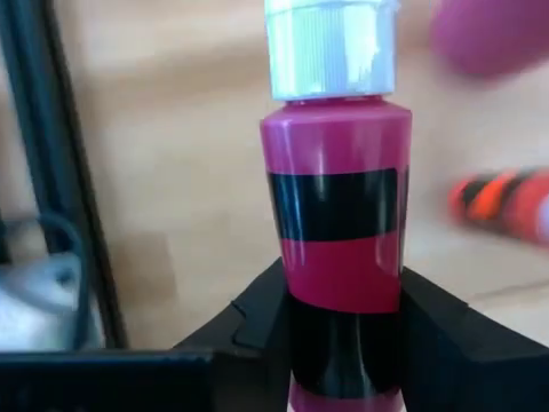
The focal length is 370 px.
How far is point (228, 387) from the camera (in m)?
0.042
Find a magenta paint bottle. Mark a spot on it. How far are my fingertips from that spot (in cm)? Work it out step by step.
Where the fingertips would meet: at (338, 274), depth ≈ 11.0 cm
Magenta paint bottle: at (337, 133), depth ≈ 6.9 cm
Ahead = object depth - fingertip depth = 6.9 - 11.0 = -4.1 cm
Right of the fingertips ≈ -0.4 cm
Down from the fingertips ≈ -3.3 cm
Distance = √(ahead² + right² + down²) = √((-4.1)² + (-0.4)² + (-3.3)²) = 5.3 cm
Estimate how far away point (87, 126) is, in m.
0.205
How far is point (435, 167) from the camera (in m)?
0.209
